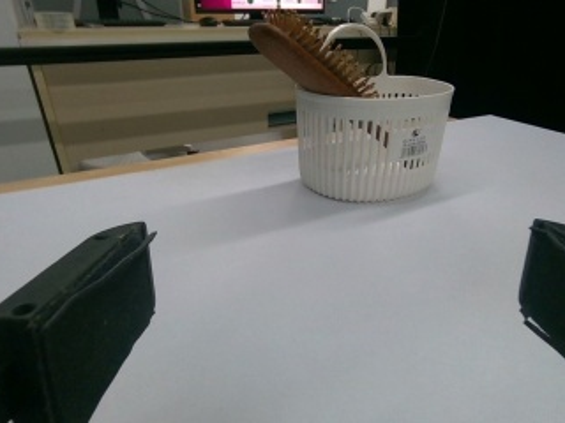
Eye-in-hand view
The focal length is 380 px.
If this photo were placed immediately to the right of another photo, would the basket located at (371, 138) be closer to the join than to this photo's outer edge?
no
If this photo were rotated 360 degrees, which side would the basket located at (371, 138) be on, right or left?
right
